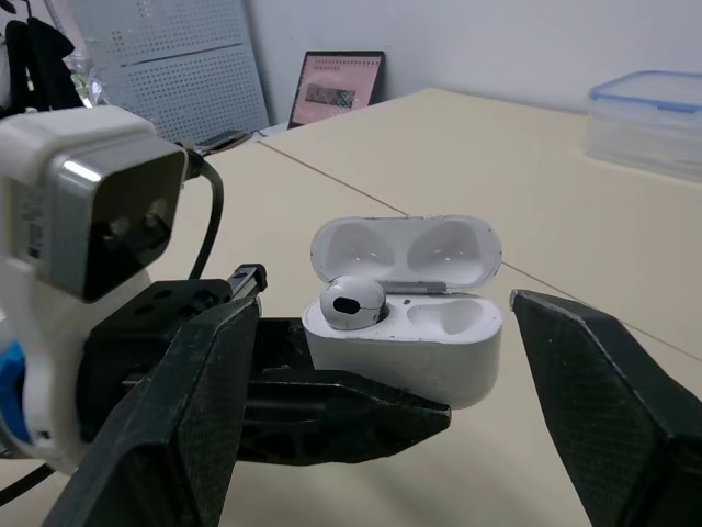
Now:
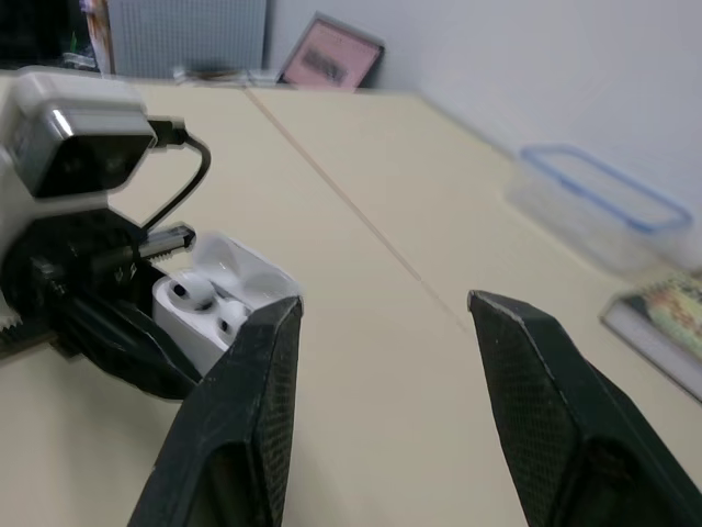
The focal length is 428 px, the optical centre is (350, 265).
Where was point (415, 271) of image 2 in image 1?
[528, 274]
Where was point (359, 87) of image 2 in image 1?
[370, 103]
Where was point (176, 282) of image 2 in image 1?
moved
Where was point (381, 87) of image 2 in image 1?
[393, 96]
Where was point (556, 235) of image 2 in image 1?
[673, 174]
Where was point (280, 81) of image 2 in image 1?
[290, 127]
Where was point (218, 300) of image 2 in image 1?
moved
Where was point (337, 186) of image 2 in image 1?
[392, 206]
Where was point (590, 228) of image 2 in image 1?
out of view
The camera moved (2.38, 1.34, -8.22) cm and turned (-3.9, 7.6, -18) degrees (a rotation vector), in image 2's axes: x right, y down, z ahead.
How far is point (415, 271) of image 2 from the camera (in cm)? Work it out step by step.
In image 1: (528, 274)
Lens distortion: small
With the camera's turn undone = (528, 274) rotated by (3.9, -7.6, 18) degrees = (459, 289)
Disparity in x = 459 − 415 = 44 px
Pixels from centre = 459 − 350 = 109 px
Depth = (focal length × move right − pixels from centre × move ahead) / disparity = (428 × 2.38 − 109 × (-8.22)) / 44 = (1018.64 − (-895.98)) / 44 = 1914.62 / 44 = 43.5 cm
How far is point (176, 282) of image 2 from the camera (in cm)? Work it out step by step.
In image 1: it moved, so can't triangulate
Estimated depth ≈ 15.9 cm
